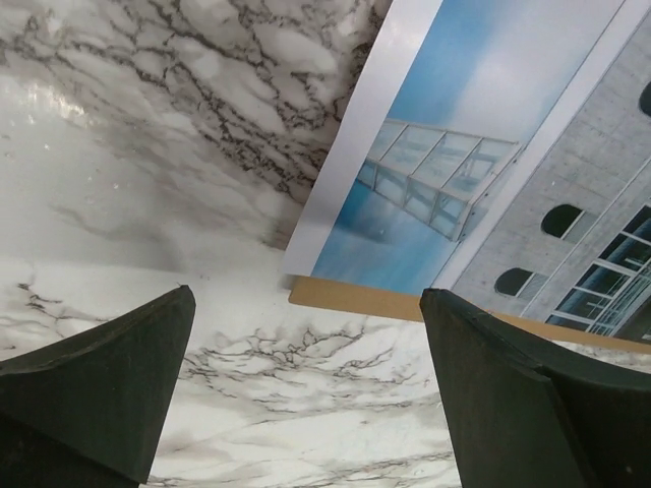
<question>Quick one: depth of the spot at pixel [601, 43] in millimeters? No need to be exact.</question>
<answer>138 millimeters</answer>
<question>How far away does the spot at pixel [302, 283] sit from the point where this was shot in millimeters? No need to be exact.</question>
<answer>168 millimeters</answer>
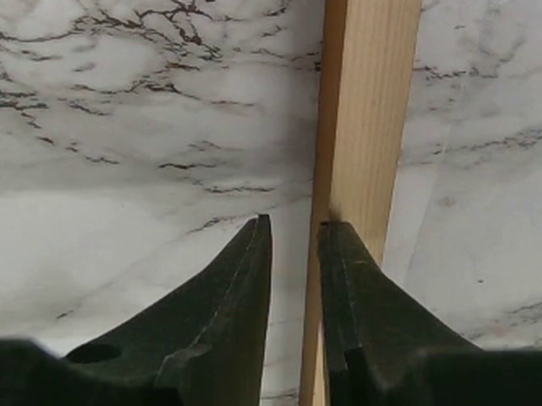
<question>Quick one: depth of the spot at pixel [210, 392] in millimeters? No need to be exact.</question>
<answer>63 millimeters</answer>
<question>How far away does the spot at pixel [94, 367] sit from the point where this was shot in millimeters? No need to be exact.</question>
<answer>71 millimeters</answer>
